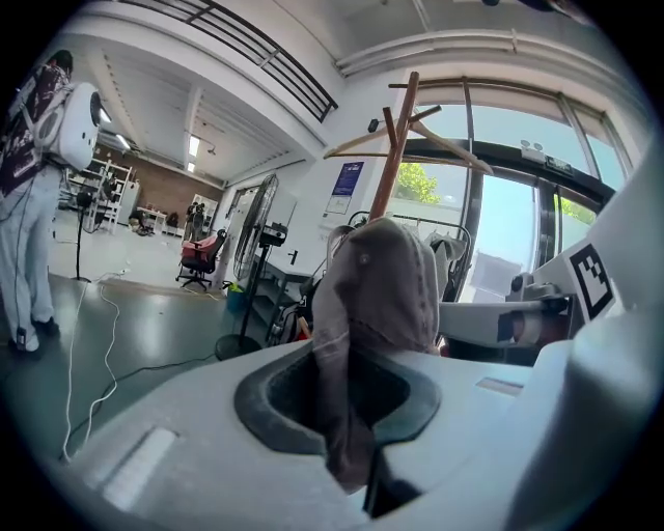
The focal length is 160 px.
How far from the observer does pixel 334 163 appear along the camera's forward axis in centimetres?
185.2

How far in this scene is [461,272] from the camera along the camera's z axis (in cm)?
86.7

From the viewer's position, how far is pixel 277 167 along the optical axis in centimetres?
281.6

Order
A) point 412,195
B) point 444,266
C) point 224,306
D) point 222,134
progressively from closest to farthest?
point 444,266
point 412,195
point 224,306
point 222,134

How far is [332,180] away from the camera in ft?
5.914

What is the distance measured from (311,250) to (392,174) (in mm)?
1563

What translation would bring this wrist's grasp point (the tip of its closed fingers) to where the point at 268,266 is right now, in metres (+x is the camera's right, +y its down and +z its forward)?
(-0.675, -0.039, 1.463)

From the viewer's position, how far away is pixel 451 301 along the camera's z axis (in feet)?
2.855

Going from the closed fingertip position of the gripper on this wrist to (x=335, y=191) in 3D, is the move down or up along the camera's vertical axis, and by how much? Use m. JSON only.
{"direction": "up", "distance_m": 0.912}

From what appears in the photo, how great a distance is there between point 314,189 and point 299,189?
0.376 m

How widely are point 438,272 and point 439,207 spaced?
99.0cm

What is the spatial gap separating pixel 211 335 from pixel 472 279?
94.31 inches

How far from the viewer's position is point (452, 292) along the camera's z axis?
875mm

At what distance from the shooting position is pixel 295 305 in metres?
1.459

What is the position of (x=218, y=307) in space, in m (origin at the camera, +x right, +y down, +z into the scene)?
(-1.423, 0.540, 1.680)

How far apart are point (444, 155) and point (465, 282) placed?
4.527 feet

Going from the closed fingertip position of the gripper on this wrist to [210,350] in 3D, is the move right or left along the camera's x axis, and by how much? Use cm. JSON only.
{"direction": "left", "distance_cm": 99.9}

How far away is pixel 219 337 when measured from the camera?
1186mm

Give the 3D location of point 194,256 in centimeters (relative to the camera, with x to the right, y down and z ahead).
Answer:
(-254.1, -14.7, 235.4)

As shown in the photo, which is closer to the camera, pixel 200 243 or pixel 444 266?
pixel 444 266

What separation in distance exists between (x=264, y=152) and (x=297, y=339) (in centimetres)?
349.7

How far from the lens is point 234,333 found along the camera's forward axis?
4.381 feet

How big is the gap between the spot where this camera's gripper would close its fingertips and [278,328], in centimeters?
133.2

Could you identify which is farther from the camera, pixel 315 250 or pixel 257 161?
pixel 257 161

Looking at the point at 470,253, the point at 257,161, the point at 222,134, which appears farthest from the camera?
the point at 257,161

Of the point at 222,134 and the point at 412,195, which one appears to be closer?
the point at 412,195

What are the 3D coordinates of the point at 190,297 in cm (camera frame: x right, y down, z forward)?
(-185.9, 42.9, 162.5)
